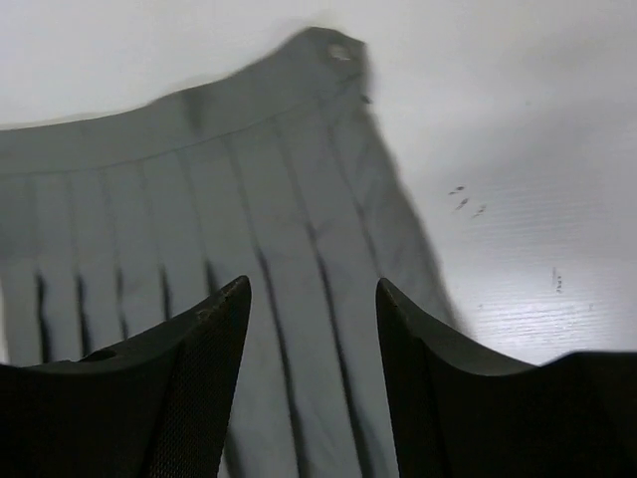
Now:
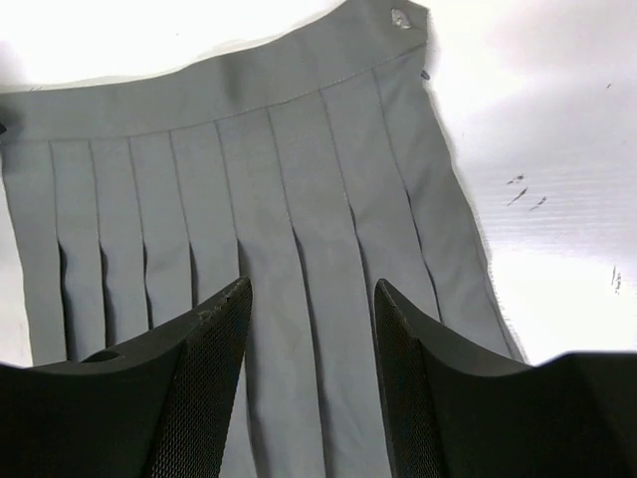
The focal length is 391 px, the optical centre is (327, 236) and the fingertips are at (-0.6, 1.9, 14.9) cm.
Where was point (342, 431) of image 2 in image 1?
[315, 445]
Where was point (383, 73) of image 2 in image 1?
[326, 100]
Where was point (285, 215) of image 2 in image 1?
[248, 234]
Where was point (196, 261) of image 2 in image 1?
[168, 282]
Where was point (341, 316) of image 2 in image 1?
[306, 328]
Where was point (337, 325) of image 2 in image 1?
[303, 337]
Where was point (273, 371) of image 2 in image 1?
[243, 387]
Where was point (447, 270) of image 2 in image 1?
[400, 277]
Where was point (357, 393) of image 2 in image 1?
[327, 406]
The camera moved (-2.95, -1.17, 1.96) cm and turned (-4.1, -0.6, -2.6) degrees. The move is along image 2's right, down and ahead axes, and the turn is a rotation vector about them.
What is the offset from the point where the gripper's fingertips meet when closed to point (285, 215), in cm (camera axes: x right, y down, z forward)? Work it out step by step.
In image 1: (248, 234)
Lens distortion: small
Corrected for the turn = (248, 234) rotated by (4.1, 0.6, 2.6) degrees = (253, 203)
Parallax in x = 253 - 285 = -32 px
Pixels from centre = 253 - 327 = -74 px
Depth = (focal length * move right - pixels from centre * move ahead) / parallax = (391 * (-2.95) - (-74) * 1.96) / (-32) = (-1153.45 - (-145.04)) / (-32) = -1008.41 / (-32) = 31.5 cm
Right of the camera = (x - centre x) * depth / focal length = (285 - 327) * 31.5 / 391 = -3.4 cm
Down from the camera = (y - centre y) * depth / focal length = (215 - 236) * 31.5 / 391 = -1.7 cm
From the fingertips = (right, down, depth) - fingertips = (-3.4, -1.7, 31.5) - (-0.6, 1.9, 14.9) = (-2.8, -3.6, 16.6) cm
Would the fingertips close on that exact spot? no
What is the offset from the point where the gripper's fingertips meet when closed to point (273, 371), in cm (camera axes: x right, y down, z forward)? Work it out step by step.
In image 1: (243, 387)
Lens distortion: small
Corrected for the turn = (243, 387) rotated by (4.1, 0.6, 2.6) degrees = (243, 352)
Parallax in x = 243 - 273 = -30 px
Pixels from centre = 243 - 327 = -84 px
Depth = (focal length * move right - pixels from centre * move ahead) / parallax = (391 * (-2.95) - (-84) * 1.96) / (-30) = (-1153.45 - (-164.64)) / (-30) = -988.81 / (-30) = 33.0 cm
Right of the camera ≈ -4.6 cm
Down from the camera ≈ 11.6 cm
From the fingertips = (right, down, depth) - fingertips = (-4.6, 11.6, 33.0) - (-0.6, 1.9, 14.9) = (-4.0, 9.7, 18.1) cm
Would the fingertips close on that exact spot? no
